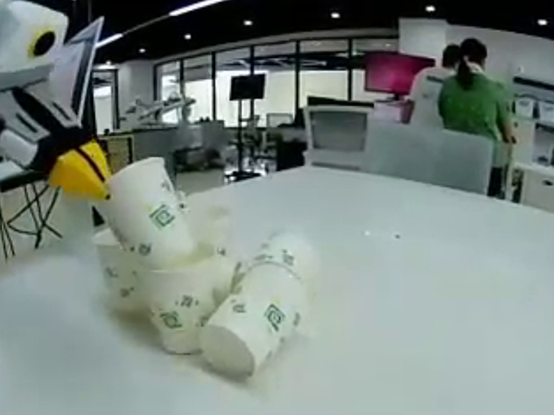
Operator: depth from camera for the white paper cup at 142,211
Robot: Depth: 26.7 cm.
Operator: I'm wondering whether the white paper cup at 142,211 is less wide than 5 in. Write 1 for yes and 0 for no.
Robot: 1
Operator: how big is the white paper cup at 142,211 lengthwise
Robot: I'd put the white paper cup at 142,211 at 8.1 cm.
